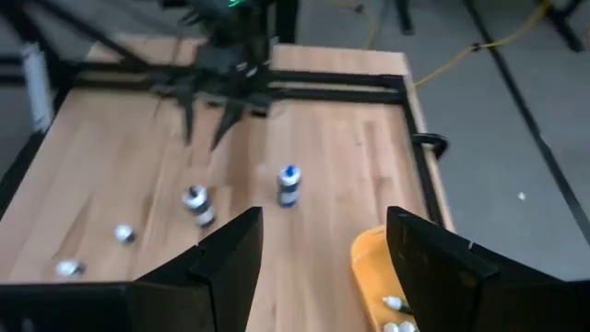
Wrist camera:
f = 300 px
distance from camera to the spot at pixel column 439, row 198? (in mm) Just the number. 558
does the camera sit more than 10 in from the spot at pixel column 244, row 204 Yep.
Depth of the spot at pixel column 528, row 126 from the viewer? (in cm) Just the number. 183.8
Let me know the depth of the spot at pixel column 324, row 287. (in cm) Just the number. 47.0
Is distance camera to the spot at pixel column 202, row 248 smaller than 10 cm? Yep.
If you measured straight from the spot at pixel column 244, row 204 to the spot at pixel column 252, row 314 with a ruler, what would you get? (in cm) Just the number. 17.8
